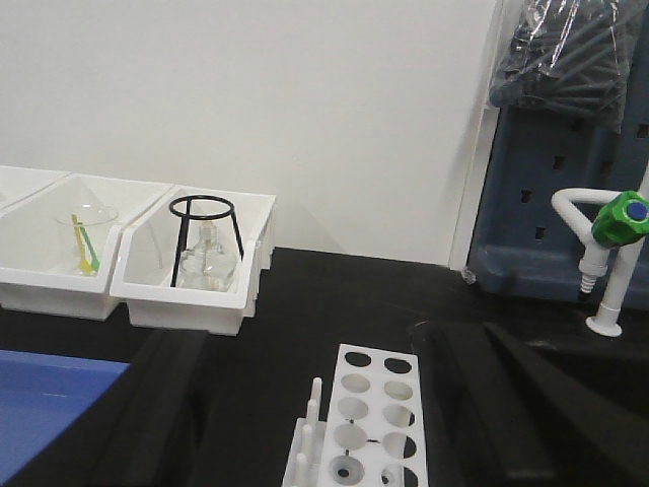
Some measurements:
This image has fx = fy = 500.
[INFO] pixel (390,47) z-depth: 72 centimeters
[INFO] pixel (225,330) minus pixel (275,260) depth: -20 centimeters
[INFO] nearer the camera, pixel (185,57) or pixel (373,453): pixel (373,453)
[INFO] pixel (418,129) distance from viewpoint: 76 centimeters
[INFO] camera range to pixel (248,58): 74 centimeters
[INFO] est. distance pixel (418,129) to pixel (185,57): 36 centimeters
